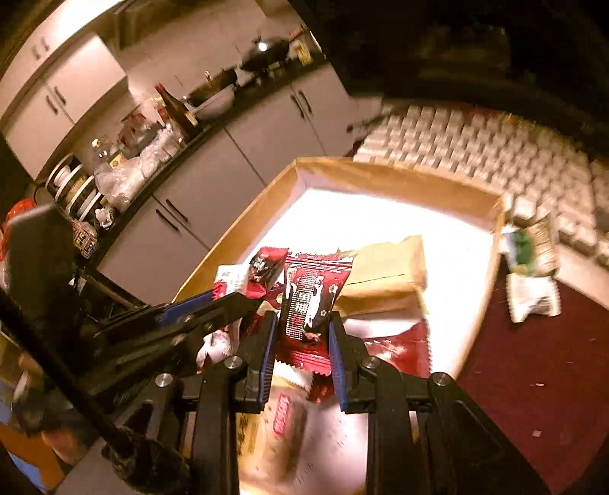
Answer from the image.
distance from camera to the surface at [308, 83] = 907 mm
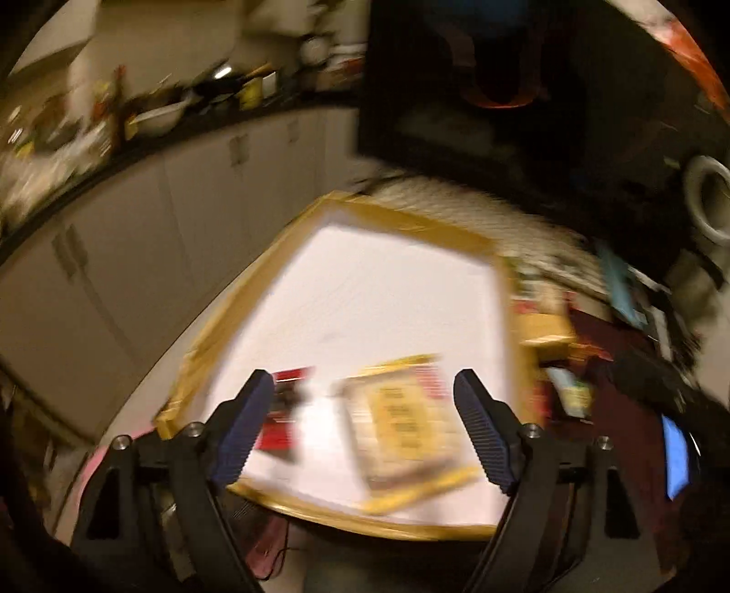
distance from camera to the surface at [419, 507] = 142 mm
